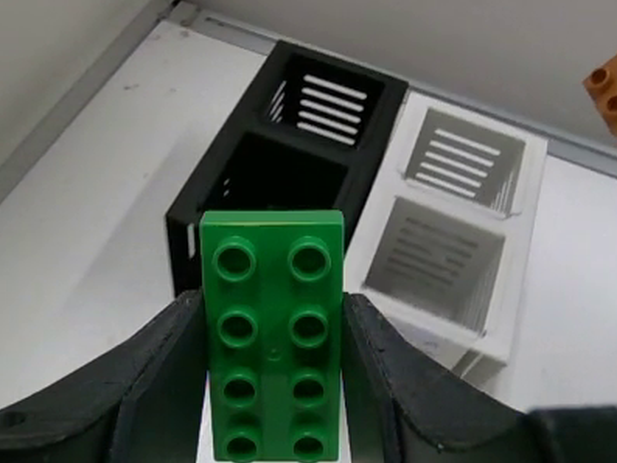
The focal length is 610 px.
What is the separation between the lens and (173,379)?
10.4 cm

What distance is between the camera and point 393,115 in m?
0.44

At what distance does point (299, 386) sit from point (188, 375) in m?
0.04

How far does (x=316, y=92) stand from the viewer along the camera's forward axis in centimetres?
48.8

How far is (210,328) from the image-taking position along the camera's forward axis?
0.461 feet

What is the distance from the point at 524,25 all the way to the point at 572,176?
16.2 cm

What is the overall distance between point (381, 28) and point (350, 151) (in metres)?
0.32

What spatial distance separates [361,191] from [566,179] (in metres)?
0.31

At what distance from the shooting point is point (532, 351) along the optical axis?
494 millimetres

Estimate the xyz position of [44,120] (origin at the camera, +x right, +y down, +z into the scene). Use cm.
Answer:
(-25.3, -10.6, 57.5)

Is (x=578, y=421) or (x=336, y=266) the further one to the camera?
(x=336, y=266)

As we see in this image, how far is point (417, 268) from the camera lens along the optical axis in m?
0.45

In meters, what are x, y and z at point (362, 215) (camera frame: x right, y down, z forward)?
(0.034, -0.010, 0.384)

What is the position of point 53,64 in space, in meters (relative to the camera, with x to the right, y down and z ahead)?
(-0.242, -0.158, 0.572)

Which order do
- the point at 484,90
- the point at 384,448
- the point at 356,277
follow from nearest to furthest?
the point at 384,448, the point at 356,277, the point at 484,90

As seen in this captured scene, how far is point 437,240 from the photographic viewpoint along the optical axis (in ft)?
1.36

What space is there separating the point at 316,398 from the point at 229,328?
27 millimetres

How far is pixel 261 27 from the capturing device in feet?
2.36

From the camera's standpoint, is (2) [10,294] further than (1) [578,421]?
Yes

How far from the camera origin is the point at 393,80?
0.46 metres

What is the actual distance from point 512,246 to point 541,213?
21.7cm

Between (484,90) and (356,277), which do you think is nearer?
(356,277)

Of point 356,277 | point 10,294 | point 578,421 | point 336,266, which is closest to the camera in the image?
point 578,421
